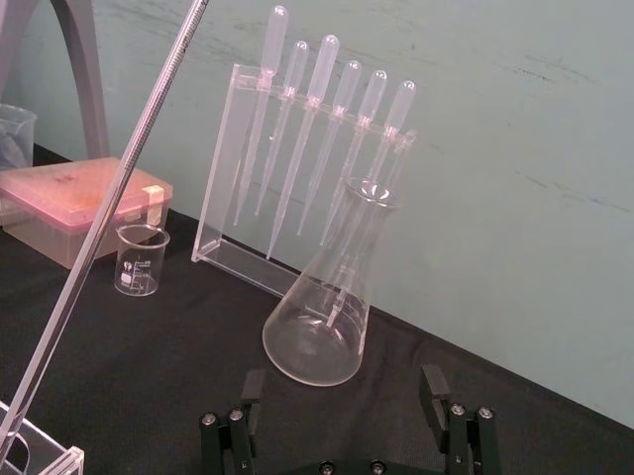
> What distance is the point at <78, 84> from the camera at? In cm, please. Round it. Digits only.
38
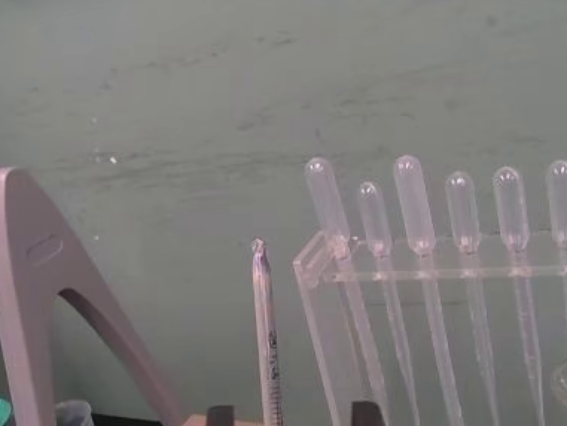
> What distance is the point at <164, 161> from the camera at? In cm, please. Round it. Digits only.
76
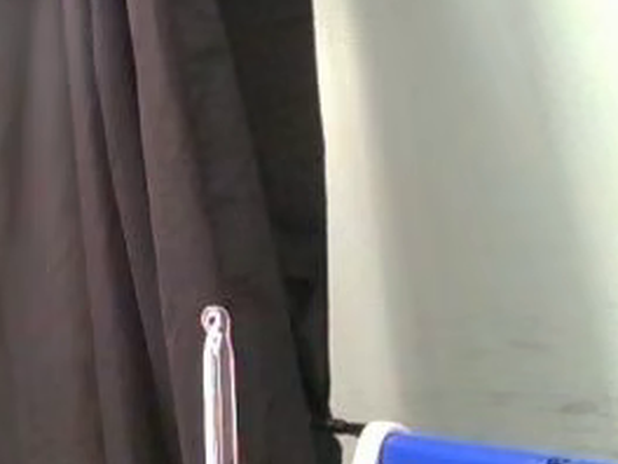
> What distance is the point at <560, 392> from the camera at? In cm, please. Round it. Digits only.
97
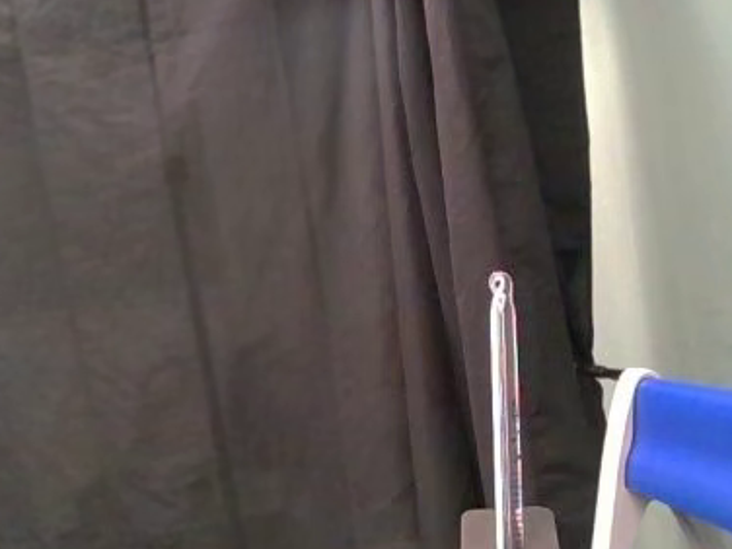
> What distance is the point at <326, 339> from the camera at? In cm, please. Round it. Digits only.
117
